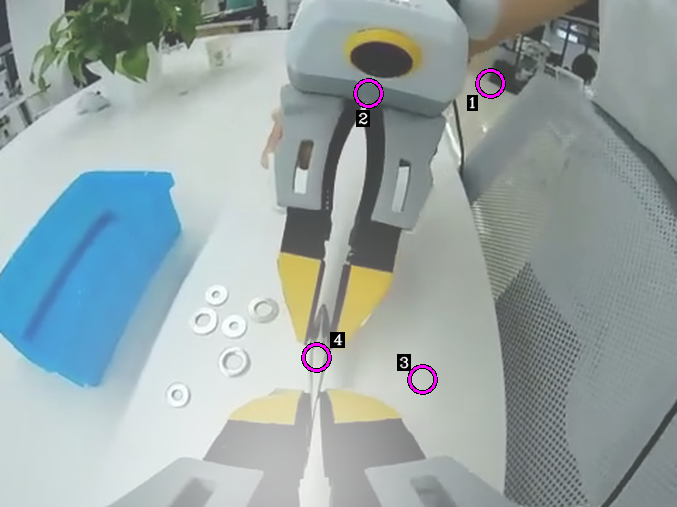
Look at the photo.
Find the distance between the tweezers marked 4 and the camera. approximately 0.167 m
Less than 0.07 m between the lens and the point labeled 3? no
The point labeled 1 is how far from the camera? approximately 3.953 m
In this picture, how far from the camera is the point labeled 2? approximately 0.118 m
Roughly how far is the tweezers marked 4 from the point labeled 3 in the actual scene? approximately 0.065 m
